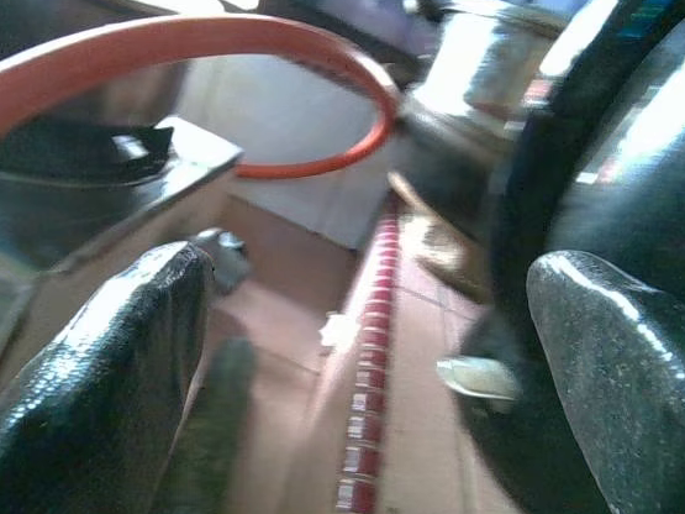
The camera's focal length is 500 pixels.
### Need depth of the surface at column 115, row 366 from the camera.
0.061 m

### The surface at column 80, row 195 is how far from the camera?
0.322 m

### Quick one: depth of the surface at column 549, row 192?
0.183 m

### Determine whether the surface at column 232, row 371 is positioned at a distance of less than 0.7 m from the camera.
Yes

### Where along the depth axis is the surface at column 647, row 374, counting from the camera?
0.067 m

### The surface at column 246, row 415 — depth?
0.351 m

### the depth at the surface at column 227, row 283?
0.430 m

